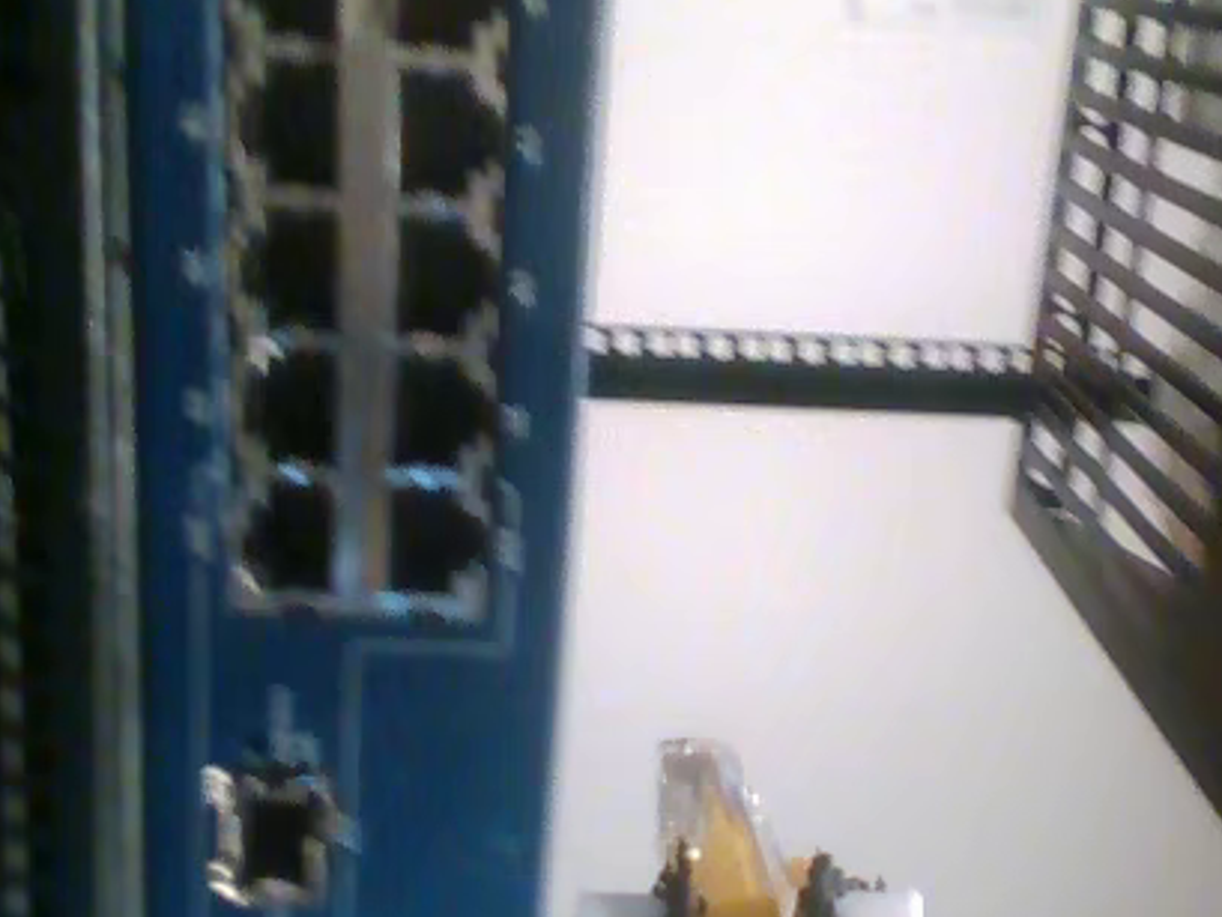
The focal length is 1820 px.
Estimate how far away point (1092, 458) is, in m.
0.547
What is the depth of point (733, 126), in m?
3.114
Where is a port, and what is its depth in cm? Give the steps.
Pixel: (449, 276)
Edges: (443, 332), (450, 222)
Size in pixels = sqrt((450 - 443)^2 + (332 - 222)^2) = 110 px
Real size ≈ 1.1 cm
Depth = focal length * real size / size in pixels = 1820 * 1.1 / 110 = 18.2 cm
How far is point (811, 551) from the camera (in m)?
3.184
